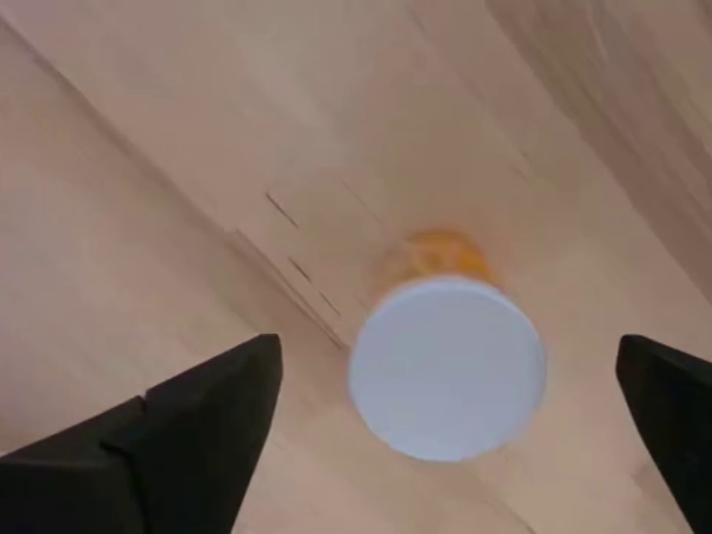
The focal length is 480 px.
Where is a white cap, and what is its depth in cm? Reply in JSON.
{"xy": [448, 358], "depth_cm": 10.5}
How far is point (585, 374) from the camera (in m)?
0.18
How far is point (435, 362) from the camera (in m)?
0.10
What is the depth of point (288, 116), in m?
0.16
